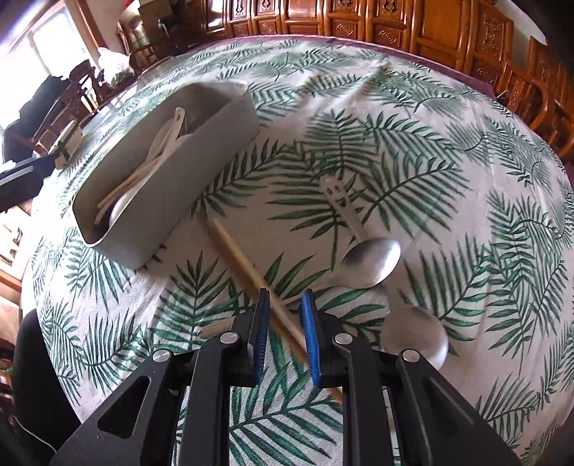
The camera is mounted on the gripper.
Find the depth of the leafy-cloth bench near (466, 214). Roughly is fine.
roughly 14 centimetres
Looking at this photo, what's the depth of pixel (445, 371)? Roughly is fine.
roughly 10 centimetres
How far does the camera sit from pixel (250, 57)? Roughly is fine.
roughly 36 centimetres
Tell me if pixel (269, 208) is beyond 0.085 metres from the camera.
yes
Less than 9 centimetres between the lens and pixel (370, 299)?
no
